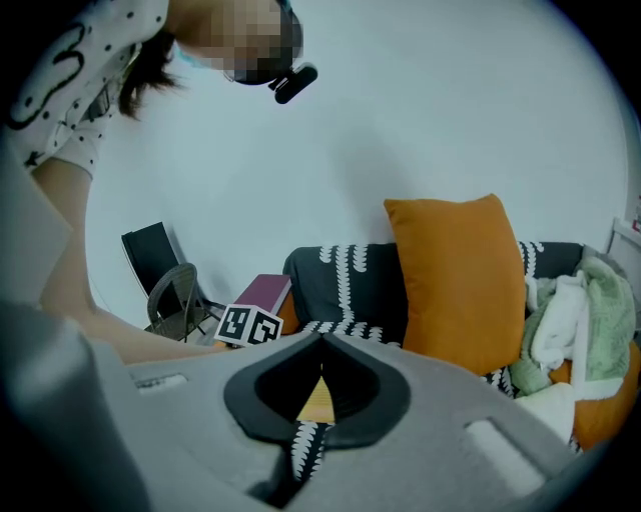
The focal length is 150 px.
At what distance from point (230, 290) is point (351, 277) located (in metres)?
1.019

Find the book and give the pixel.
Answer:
[317, 403]

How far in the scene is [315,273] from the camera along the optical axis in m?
0.582

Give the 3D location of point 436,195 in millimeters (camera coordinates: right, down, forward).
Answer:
(356, -193, 389)

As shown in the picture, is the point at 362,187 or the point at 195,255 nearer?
the point at 362,187

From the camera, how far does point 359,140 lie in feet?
1.310

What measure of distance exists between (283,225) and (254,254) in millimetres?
278

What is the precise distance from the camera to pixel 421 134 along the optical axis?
1.074 feet

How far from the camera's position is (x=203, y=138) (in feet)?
1.855

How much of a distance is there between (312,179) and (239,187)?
0.380m

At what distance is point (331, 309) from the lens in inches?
23.46

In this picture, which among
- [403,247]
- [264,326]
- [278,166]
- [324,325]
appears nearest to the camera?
[264,326]

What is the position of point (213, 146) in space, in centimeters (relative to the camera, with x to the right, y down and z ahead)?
(-54.8, -56.3, 57.2)

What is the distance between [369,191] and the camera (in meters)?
0.462

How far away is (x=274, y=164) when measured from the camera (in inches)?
20.68

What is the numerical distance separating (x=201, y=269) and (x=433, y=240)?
1.606m

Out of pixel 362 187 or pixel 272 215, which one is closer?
pixel 362 187

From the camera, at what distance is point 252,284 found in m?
0.549
